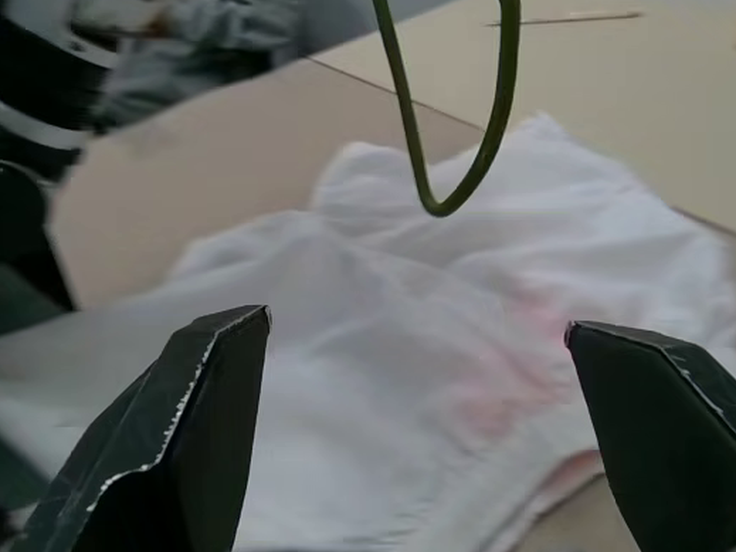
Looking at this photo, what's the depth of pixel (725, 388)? About 6.7 cm.
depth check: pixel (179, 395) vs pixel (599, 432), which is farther Pixel (599, 432).
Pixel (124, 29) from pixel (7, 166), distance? About 9.7 cm.
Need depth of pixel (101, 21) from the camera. About 29.4 cm.
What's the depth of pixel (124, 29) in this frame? About 30.2 cm.
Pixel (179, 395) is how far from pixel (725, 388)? About 6.5 cm.
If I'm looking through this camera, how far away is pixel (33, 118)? About 30.9 cm.
